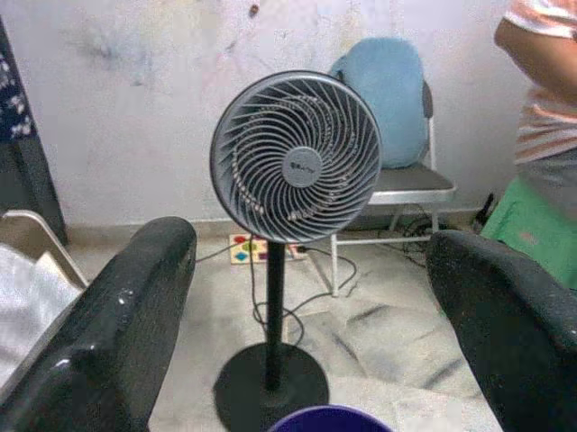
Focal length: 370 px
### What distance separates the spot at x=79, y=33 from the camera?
About 112.4 centimetres.

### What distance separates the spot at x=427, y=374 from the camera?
About 102.8 centimetres.

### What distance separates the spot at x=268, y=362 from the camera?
About 88.8 centimetres.

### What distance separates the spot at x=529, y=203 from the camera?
About 95.2 centimetres.

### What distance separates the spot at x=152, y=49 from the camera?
About 118.8 centimetres.

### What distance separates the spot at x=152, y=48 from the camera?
About 118.5 centimetres.

